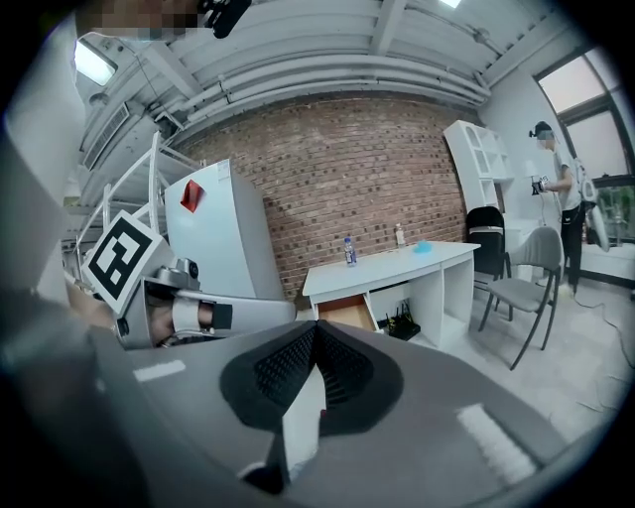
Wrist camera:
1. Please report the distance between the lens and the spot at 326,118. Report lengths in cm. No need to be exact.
Approx. 121 centimeters
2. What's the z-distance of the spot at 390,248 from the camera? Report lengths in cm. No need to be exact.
Approx. 130 centimeters
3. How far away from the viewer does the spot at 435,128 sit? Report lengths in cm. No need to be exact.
Approx. 119 centimeters
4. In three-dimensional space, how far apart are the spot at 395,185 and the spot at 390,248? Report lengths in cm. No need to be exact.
Approx. 60 centimeters
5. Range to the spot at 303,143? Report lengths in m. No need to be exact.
Approx. 1.24 meters
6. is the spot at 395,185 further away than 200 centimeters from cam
No
